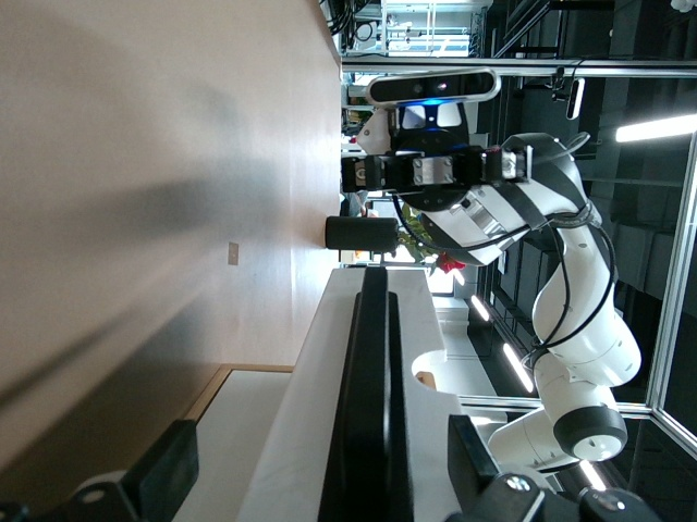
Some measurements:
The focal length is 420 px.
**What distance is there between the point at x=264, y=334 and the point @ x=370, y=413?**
45.2 cm

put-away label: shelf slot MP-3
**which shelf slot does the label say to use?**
the label says shelf slot MP-3.

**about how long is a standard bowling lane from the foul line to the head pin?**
it's 60 feet, or about 18.3 meters.

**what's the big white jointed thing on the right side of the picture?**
a robot arm

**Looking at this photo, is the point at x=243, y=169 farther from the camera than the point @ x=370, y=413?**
Yes

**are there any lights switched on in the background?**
yes, several are on

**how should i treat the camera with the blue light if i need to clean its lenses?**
gently, with a soft dry cloth

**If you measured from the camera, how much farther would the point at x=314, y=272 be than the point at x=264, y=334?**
43.7 cm

